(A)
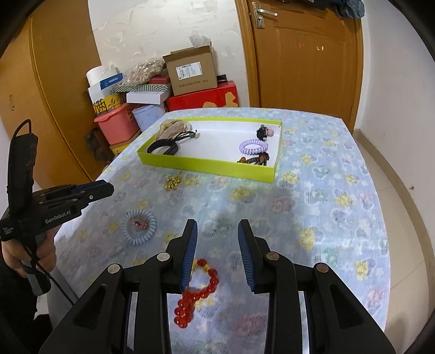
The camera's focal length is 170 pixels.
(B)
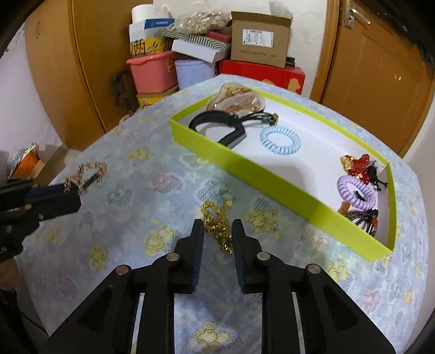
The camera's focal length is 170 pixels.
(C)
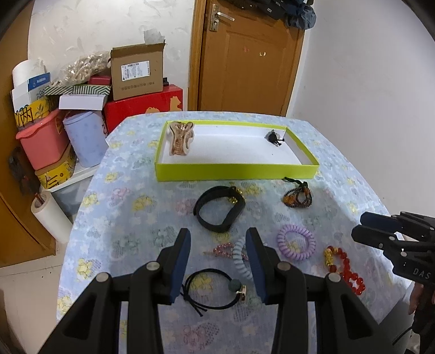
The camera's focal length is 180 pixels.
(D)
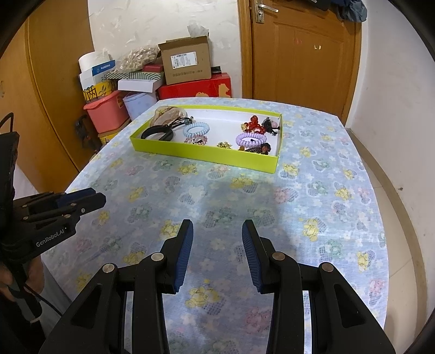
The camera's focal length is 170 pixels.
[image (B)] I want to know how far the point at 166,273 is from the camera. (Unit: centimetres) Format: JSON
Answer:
{"result_cm": 6.1}
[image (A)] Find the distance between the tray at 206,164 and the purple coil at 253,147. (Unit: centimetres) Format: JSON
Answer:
{"result_cm": 10.4}
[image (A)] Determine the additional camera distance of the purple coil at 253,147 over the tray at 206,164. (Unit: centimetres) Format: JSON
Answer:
{"result_cm": 4.1}
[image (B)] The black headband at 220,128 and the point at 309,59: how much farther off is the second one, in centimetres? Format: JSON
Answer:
{"result_cm": 36.6}
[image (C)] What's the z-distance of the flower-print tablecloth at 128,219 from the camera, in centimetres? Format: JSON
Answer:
{"result_cm": 19.6}
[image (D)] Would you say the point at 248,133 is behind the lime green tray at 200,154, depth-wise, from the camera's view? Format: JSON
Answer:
{"result": true}
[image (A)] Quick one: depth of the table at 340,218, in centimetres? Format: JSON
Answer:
{"result_cm": 17.9}
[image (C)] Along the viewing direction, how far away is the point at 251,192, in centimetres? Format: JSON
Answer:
{"result_cm": 25.6}
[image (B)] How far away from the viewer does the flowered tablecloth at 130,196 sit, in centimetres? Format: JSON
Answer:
{"result_cm": 15.3}
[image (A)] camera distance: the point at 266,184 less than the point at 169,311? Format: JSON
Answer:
{"result": false}
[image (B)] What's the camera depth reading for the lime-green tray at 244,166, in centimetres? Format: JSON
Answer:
{"result_cm": 14.6}
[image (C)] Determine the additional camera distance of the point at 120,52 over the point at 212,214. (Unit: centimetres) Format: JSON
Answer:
{"result_cm": 29.1}
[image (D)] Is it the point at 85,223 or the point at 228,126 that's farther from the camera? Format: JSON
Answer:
{"result": "point at 228,126"}
